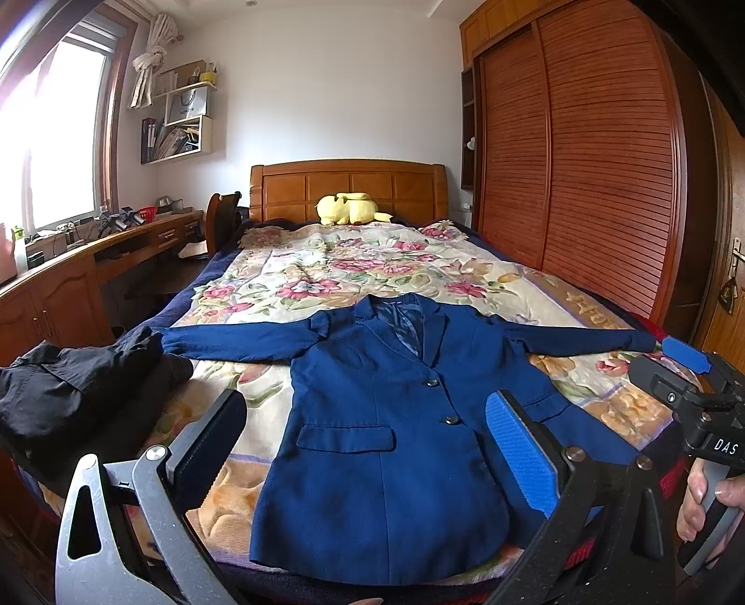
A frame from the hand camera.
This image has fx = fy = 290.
In distance from the camera, the yellow plush toy @ (x=355, y=209) compared with the blue suit jacket @ (x=376, y=490) is farther.
To reach the wooden wardrobe @ (x=593, y=225), the yellow plush toy @ (x=355, y=209) would have to move horizontally in the image, toward the right.
In this photo, the way the wooden wardrobe @ (x=593, y=225) must go, left or right, to reach the blue suit jacket @ (x=376, y=490) is left.
toward the wooden wardrobe @ (x=593, y=225), the camera-relative depth direction for the yellow plush toy @ (x=355, y=209): closer
Sliding the blue suit jacket @ (x=376, y=490) over to the yellow plush toy @ (x=355, y=209) would move it in the image in this vertical direction: up.
